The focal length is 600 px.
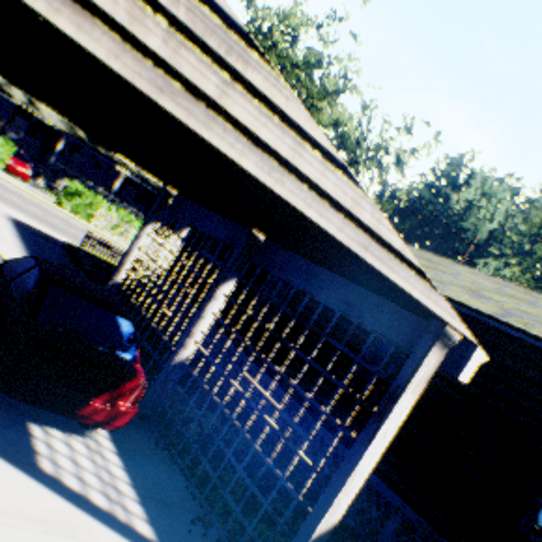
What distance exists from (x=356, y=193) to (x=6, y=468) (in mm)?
4613

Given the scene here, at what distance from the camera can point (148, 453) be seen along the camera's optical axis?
8.79 meters

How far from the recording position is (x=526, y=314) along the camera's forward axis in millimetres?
10144

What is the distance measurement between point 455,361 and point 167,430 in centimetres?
586

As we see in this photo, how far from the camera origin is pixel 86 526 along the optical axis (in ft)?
19.7

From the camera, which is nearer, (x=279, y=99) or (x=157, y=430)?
(x=279, y=99)

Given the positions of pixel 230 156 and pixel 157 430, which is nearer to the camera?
pixel 230 156

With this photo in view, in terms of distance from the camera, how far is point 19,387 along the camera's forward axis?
24.1 feet

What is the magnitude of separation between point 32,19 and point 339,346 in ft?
15.2

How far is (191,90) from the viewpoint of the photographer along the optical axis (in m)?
4.16

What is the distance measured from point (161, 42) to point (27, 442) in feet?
16.8

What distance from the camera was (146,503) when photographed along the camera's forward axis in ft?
23.6

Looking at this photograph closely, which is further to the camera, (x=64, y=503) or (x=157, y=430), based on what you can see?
(x=157, y=430)

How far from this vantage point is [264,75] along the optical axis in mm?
4338

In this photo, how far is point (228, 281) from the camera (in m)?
10.1

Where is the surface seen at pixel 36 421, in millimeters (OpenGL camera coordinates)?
(-2990, -1993, -7811)

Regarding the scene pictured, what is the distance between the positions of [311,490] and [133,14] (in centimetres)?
974

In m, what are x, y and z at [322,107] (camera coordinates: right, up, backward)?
(4.02, 11.52, -45.85)

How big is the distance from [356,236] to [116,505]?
427cm

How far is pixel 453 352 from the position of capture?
20.3ft

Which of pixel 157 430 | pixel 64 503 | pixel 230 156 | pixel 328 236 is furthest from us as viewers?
pixel 157 430

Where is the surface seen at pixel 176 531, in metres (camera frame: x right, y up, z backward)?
(-1.12, -3.14, -6.89)

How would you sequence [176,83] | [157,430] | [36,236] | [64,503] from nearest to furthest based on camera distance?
[176,83] < [64,503] < [157,430] < [36,236]
